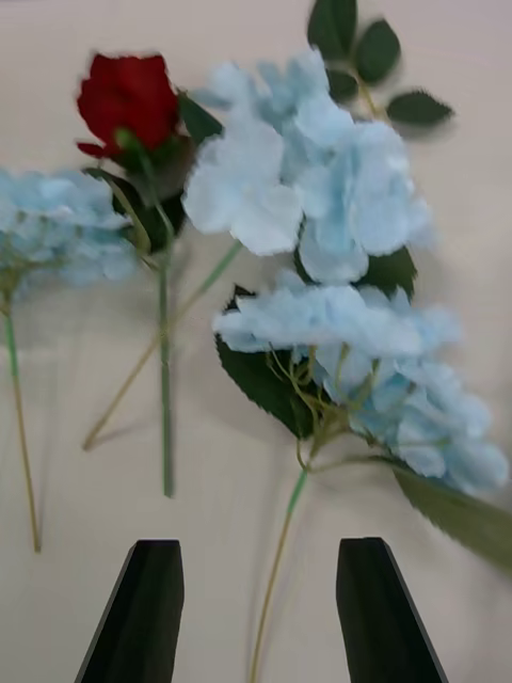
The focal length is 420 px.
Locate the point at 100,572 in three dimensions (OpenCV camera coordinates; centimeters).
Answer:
(-11.0, 16.9, 30.5)

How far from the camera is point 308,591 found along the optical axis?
0.27 meters

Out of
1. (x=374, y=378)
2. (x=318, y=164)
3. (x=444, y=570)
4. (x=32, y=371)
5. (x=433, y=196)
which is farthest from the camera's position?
(x=32, y=371)

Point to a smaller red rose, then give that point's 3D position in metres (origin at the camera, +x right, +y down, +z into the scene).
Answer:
(129, 95), at (-0.079, -0.163, 0.273)

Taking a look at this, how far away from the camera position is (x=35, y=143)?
14.62 inches

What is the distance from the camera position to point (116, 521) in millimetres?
307

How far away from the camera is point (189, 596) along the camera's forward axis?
289 millimetres

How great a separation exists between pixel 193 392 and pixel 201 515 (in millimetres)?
87

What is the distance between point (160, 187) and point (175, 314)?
10.4 centimetres

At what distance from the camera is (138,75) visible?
0.899 ft

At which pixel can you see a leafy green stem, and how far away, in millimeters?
(280, 556), 272 millimeters

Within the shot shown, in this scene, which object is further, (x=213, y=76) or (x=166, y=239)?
(x=166, y=239)

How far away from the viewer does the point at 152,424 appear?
0.31 m

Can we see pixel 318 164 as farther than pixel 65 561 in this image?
No

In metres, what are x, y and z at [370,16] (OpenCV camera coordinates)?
(0.091, -0.248, 0.315)

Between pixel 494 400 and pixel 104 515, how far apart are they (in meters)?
0.28

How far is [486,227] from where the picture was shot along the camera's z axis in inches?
10.89

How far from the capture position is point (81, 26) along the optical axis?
0.38 meters

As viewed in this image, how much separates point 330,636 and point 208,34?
0.46 m
